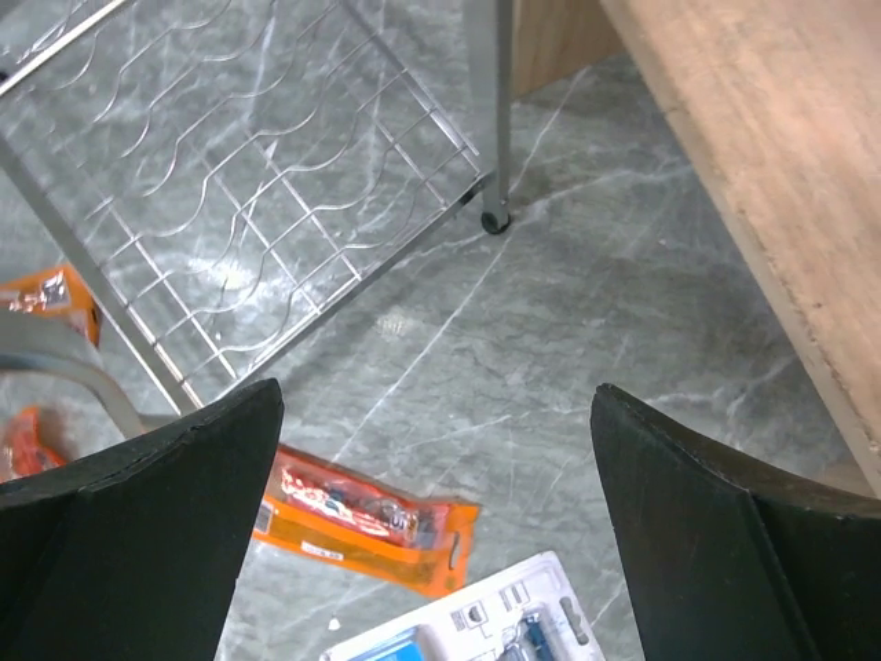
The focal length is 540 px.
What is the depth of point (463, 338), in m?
0.43
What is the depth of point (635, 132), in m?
0.45
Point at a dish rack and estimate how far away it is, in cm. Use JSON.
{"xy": [230, 161], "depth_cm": 46.2}
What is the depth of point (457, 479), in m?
0.42
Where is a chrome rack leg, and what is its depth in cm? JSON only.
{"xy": [487, 90], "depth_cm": 24.2}
